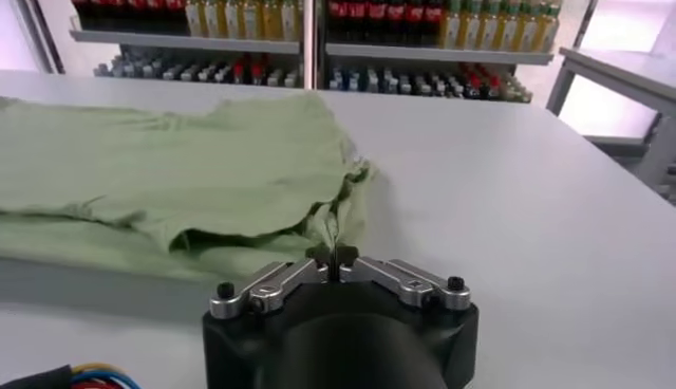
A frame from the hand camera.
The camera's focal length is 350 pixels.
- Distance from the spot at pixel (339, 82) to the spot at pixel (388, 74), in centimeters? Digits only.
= 20.4
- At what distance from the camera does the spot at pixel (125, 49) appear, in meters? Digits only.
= 1.566
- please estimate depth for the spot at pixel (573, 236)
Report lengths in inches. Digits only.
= 12.3
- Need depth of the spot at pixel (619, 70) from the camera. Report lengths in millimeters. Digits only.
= 821
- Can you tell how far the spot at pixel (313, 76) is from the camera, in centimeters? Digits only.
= 128.3
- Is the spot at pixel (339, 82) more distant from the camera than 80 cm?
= Yes.
